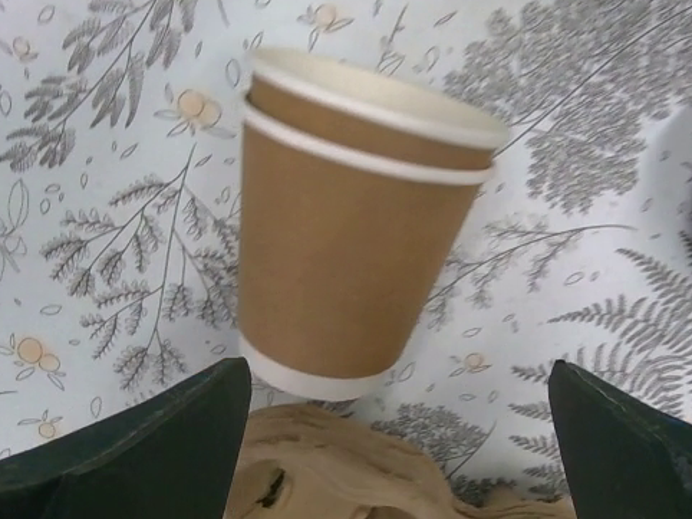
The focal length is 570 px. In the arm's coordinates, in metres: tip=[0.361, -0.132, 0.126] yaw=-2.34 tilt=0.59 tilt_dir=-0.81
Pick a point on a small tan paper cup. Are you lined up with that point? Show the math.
Small tan paper cup: pixel (353, 107)
Spot straight below the gripper: (398, 320)
Gap right in the image ~ -0.012 m
Gap up in the image ~ 0.068 m
Image right, in the arm's axes = (cos(yaw), sin(yaw)) = (cos(-2.34), sin(-2.34)) = (-0.696, -0.718)
Image up, in the arm's axes = (-sin(yaw), cos(yaw)) = (0.718, -0.696)
Move = gap right * image right + gap up * image up = -0.012 * (-0.696, -0.718) + 0.068 * (0.718, -0.696) = (0.057, -0.039) m
Goal = tip + move = (0.361, -0.132) + (0.057, -0.039) = (0.418, -0.171) m
Distance to move = sqrt(0.057**2 + (-0.039)**2) = 0.069 m
Lined up (within 0.02 m)? 0.069 >= 0.02, so no
